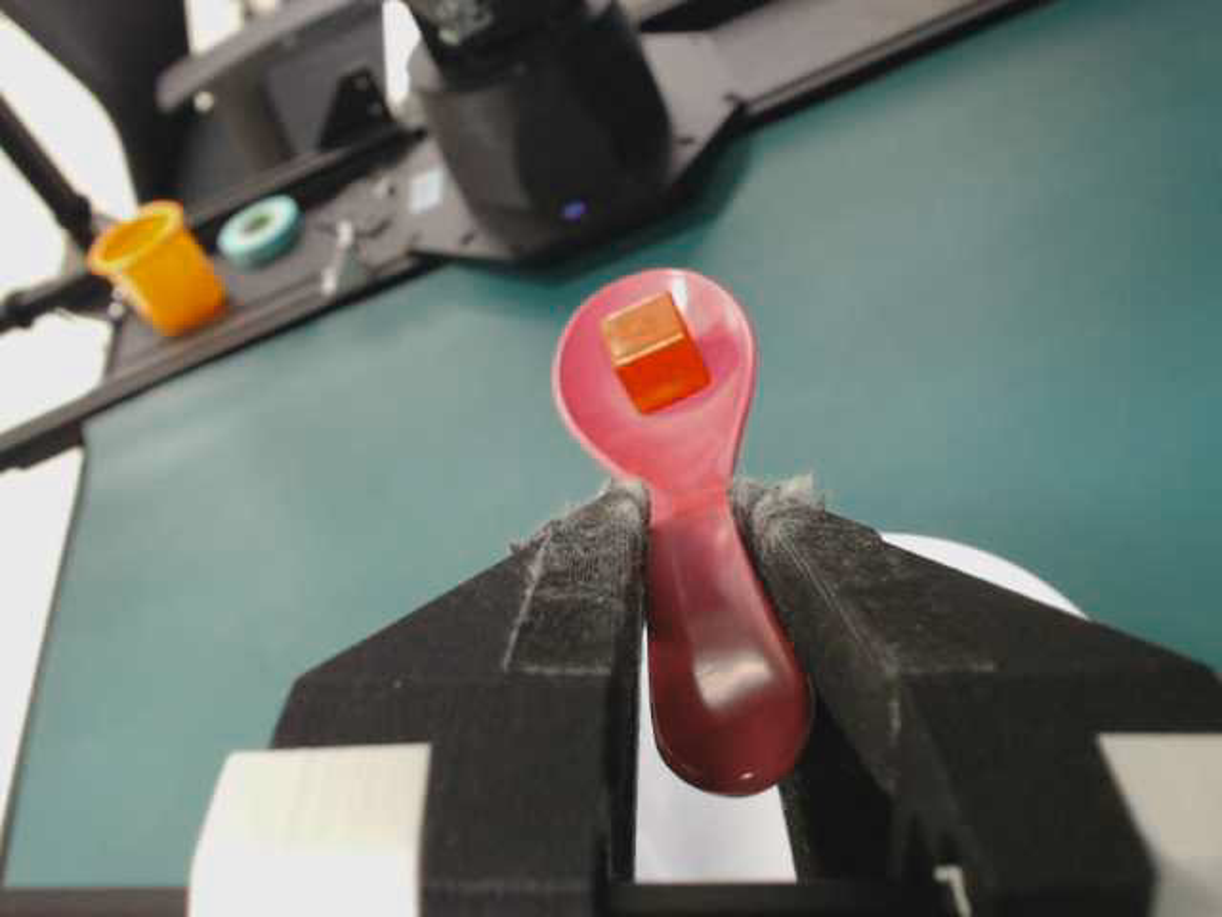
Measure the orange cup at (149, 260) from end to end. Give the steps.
True span ≈ 8.2 cm
Opposite edges: (126, 219), (188, 331)
Apparent span = sqrt((188 - 126)^2 + (331 - 219)^2) = 128 px
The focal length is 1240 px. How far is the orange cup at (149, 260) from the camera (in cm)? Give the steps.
Depth = focal length * true span / apparent span = 1240 * 8.2 / 128 = 79.4 cm
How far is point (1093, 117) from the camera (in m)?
0.595
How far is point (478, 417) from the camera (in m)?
0.603
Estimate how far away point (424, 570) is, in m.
0.539
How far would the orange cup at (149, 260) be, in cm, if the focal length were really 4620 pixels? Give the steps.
Depth = focal length * true span / apparent span = 4620 * 8.2 / 128 = 296.0 cm
